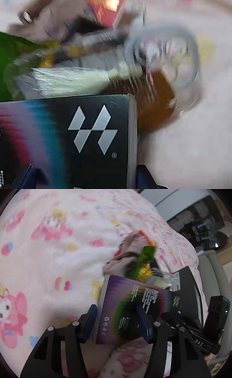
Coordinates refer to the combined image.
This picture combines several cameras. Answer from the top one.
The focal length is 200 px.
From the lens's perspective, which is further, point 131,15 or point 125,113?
point 131,15

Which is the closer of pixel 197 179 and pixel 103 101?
pixel 103 101

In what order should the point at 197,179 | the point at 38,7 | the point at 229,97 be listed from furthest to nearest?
the point at 38,7 > the point at 229,97 > the point at 197,179

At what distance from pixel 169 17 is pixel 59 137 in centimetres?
18.0

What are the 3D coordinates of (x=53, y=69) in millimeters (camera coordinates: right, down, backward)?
(-44, -19, -133)

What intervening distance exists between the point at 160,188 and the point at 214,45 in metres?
0.156

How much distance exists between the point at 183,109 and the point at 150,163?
0.049 meters

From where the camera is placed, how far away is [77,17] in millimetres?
182

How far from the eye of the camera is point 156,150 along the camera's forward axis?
0.449 feet

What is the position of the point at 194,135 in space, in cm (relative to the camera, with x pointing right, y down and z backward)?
(6.0, 2.9, -13.9)

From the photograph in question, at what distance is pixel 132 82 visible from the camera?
12.8cm

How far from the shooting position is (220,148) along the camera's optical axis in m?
0.130

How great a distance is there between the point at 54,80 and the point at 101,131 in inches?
2.30

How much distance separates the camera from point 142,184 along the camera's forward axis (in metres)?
0.091

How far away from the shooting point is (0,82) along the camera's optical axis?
14.4 cm

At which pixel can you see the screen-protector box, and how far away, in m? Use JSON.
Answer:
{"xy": [86, 166], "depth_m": 0.097}

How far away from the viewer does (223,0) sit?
21.2cm

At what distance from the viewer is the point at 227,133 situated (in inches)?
5.30
